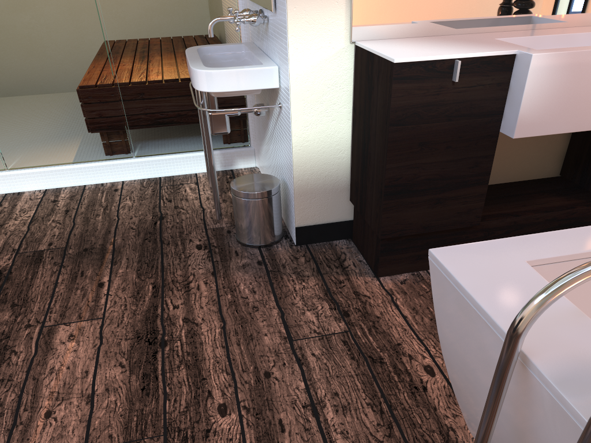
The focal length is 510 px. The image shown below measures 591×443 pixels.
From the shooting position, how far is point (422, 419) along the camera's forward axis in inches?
57.6

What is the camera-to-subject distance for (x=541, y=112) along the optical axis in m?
1.68

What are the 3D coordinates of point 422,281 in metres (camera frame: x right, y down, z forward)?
(0.50, 0.16, 2.04)

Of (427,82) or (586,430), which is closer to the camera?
(586,430)

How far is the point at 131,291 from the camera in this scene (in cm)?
203

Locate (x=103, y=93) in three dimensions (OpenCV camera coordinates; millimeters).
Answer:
(-1034, -800, 2748)

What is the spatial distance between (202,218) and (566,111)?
1.64m

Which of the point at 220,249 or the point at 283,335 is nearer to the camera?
the point at 283,335

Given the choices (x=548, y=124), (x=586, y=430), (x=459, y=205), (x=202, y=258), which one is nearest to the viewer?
(x=586, y=430)

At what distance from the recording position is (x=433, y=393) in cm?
154

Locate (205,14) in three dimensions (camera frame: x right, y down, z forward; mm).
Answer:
(-468, -1186, 2668)

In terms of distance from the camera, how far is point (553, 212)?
81.7 inches

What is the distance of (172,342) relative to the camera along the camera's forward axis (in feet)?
5.79

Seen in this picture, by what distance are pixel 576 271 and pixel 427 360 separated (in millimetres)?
1079

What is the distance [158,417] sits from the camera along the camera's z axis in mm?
1492

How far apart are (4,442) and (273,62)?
1.62 metres

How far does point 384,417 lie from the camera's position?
1473 mm

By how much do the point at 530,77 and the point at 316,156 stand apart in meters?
0.83

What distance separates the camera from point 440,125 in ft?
5.61

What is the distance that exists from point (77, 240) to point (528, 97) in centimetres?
198

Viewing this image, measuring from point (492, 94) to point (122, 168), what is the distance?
2088 millimetres

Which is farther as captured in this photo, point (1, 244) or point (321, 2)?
point (1, 244)

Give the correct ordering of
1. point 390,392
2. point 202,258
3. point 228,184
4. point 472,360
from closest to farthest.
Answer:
point 472,360
point 390,392
point 202,258
point 228,184
